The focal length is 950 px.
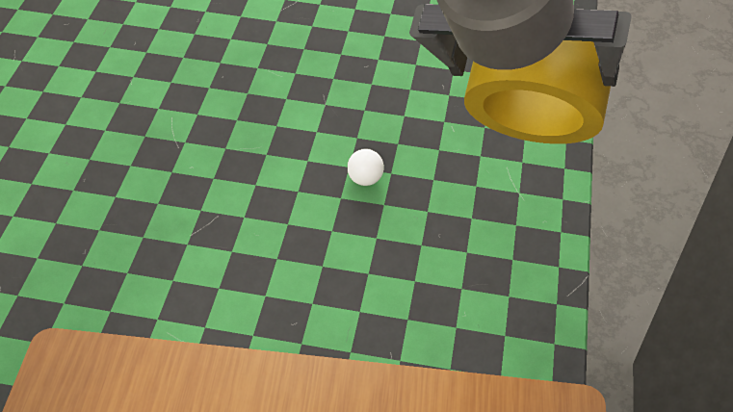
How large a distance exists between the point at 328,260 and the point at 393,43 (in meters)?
0.297

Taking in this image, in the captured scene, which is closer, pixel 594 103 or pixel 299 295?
pixel 594 103

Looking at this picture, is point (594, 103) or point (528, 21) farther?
point (594, 103)

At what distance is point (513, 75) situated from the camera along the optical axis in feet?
2.206

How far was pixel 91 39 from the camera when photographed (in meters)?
0.992

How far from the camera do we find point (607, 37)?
61.2cm

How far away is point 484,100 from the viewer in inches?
28.67

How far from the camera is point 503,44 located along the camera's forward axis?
1.950ft

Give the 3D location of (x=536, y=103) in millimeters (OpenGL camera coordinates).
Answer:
(136, 82, -758)

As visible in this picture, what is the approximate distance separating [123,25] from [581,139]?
524mm

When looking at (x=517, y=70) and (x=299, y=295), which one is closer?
(x=517, y=70)

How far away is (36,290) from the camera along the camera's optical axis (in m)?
0.779

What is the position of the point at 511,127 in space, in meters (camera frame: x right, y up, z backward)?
(0.115, 0.062, -0.751)

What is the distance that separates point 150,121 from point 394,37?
0.899 ft

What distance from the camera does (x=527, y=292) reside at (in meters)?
0.792

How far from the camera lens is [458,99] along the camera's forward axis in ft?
3.106

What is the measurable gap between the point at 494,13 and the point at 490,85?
113mm

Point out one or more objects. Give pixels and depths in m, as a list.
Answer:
- ball (365, 167): 0.842 m
